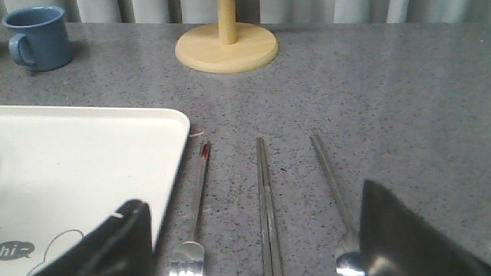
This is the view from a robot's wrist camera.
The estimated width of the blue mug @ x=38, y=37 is 7 centimeters.
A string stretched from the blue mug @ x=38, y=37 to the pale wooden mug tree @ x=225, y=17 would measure 24 centimeters.
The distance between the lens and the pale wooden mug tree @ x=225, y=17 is 60 centimeters.
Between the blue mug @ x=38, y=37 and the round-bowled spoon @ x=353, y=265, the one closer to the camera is the round-bowled spoon.
